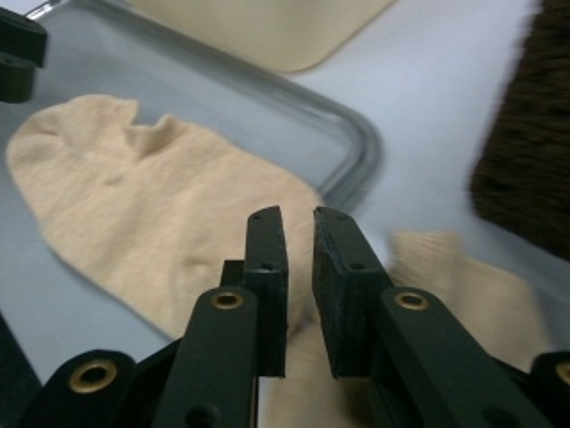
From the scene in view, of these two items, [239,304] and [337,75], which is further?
[337,75]

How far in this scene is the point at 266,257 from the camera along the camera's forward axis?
0.08 m

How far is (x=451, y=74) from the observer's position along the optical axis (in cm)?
20.1

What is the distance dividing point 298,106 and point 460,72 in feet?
0.28

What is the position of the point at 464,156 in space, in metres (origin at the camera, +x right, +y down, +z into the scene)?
(0.077, -0.025, 0.171)

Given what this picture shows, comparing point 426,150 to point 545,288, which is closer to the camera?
point 545,288

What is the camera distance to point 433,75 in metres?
0.20

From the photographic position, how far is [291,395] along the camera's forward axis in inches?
4.03

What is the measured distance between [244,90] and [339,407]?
0.553ft

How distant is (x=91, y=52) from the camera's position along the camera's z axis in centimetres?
25.6

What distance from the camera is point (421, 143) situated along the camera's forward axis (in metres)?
0.18

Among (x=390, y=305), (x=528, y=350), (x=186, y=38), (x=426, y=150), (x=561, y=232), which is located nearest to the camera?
(x=390, y=305)

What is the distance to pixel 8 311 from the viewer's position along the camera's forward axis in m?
0.15

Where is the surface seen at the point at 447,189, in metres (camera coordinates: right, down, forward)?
(0.067, -0.010, 0.162)

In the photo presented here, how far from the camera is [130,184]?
0.17 metres

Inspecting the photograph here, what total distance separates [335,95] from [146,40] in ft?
0.47

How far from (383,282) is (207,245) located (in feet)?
0.27
